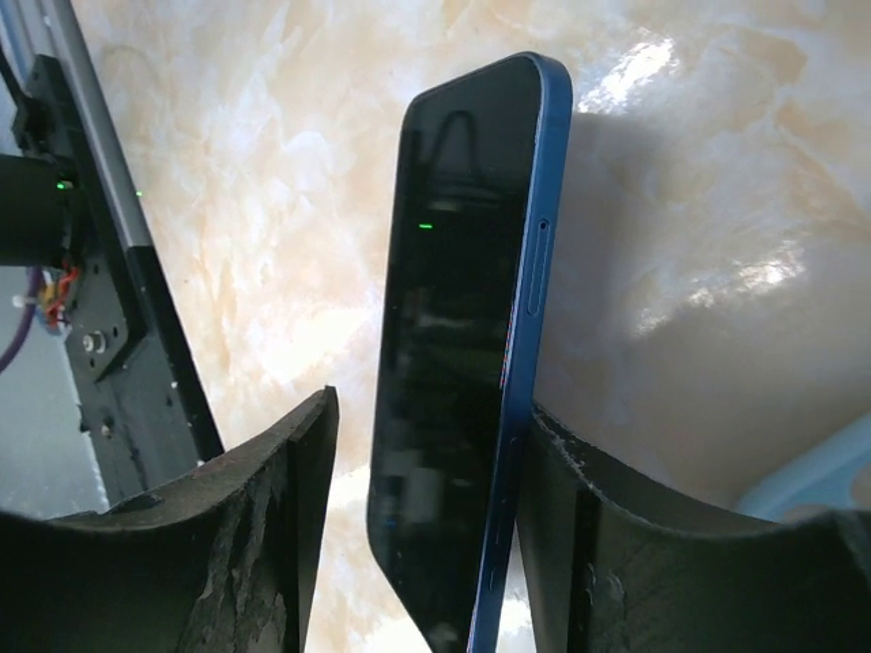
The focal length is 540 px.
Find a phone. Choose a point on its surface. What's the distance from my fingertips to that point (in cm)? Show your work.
Where the fingertips would meet: at (421, 403), depth ~ 14.9 cm
Phone: at (485, 136), depth ~ 12.0 cm
Forward = object depth - fingertip depth = 12.0 - 14.9 = -2.9 cm
Right of the fingertips ~ 1.5 cm
Down from the fingertips ~ -6.4 cm
Total distance = sqrt(forward**2 + right**2 + down**2) = sqrt((-2.9)**2 + 1.5**2 + (-6.4)**2) = 7.2 cm
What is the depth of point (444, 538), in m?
0.137
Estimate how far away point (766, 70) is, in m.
0.109
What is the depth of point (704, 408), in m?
0.122
